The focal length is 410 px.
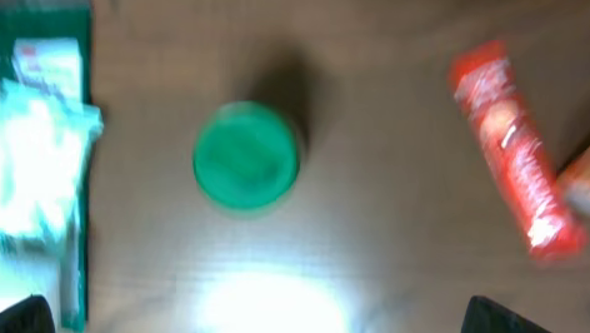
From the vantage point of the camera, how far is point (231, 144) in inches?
9.65

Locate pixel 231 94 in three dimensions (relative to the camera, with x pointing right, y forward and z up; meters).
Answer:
(-0.052, 0.328, 0.058)

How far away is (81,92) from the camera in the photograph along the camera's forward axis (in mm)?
332

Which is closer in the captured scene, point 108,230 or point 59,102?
point 59,102

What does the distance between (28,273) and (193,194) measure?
148mm

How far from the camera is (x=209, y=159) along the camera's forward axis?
247 millimetres

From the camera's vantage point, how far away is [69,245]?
0.341 meters

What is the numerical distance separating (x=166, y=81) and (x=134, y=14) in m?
0.063

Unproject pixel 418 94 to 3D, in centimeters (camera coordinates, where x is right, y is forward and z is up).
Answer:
(9.0, 31.4, 5.3)

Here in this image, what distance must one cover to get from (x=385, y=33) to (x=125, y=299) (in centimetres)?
31.5

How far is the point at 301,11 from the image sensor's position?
317mm

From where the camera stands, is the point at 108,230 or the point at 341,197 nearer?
the point at 341,197

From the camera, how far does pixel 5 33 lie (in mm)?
333

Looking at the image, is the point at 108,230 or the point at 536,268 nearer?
the point at 536,268

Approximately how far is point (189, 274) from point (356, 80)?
0.213m

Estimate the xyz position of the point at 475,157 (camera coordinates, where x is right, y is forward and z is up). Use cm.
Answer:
(13.2, 31.3, 0.7)

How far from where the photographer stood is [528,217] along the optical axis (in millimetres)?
300

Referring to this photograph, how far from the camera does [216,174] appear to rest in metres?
0.247

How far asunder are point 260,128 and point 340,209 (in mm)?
116

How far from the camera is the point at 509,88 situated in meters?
0.300

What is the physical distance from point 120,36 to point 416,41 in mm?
238
